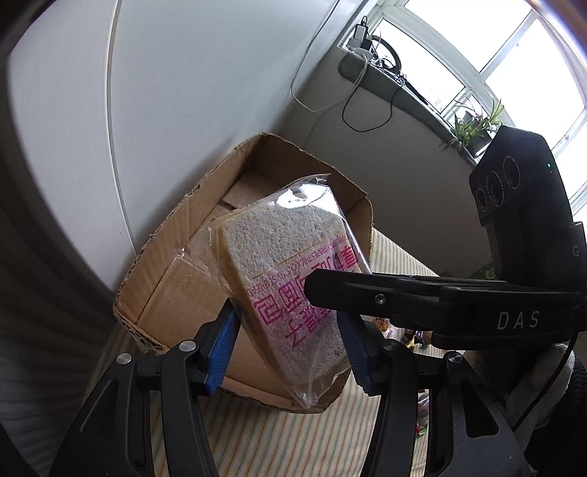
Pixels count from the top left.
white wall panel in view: Yes.
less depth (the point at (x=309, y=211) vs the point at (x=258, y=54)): The point at (x=309, y=211).
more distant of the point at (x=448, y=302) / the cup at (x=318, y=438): Not in view.
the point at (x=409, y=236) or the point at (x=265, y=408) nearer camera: The point at (x=265, y=408).
